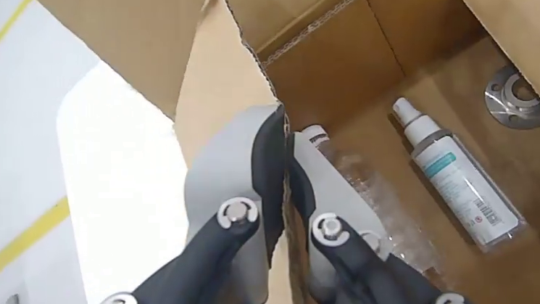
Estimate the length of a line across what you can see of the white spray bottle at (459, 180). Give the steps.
Actual size ≈ 14.1 cm
Endpoints: (396, 100), (506, 239)
Apparent size = sqrt((506 - 396)^2 + (239 - 100)^2) = 177 px
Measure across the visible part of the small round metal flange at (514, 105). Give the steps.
Actual size ≈ 5.4 cm
Endpoints: (492, 77), (532, 128)
Apparent size = sqrt((532 - 492)^2 + (128 - 77)^2) = 65 px
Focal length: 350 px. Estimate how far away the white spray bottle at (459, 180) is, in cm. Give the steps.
Distance = focal length * actual size / apparent size = 350 * 14.1 / 177 = 27.9 cm
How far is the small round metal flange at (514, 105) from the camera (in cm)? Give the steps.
Distance = focal length * actual size / apparent size = 350 * 5.4 / 65 = 29.1 cm
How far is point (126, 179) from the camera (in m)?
0.500
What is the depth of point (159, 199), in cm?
46.4
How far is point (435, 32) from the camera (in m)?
0.276
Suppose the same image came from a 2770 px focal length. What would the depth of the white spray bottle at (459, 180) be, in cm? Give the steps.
Distance = focal length * actual size / apparent size = 2770 * 14.1 / 177 = 220.7 cm
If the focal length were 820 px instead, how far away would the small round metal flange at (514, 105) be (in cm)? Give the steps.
Distance = focal length * actual size / apparent size = 820 * 5.4 / 65 = 68.1 cm
